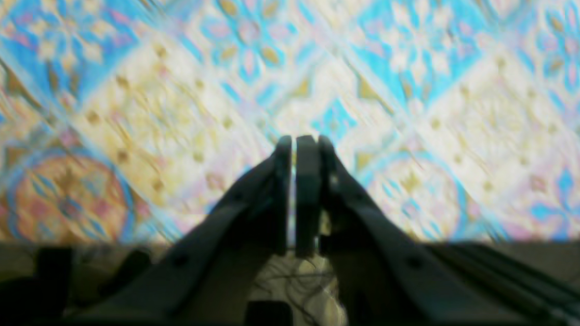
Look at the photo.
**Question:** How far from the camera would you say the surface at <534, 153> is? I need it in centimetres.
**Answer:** It's 21 cm away.

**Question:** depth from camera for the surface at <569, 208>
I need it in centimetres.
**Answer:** About 21 cm from the camera.

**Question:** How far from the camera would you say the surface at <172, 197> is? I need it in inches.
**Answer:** Depth: 8 in.

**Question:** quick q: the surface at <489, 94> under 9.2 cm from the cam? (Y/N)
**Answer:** N

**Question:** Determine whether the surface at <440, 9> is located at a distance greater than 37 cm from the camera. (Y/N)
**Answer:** N

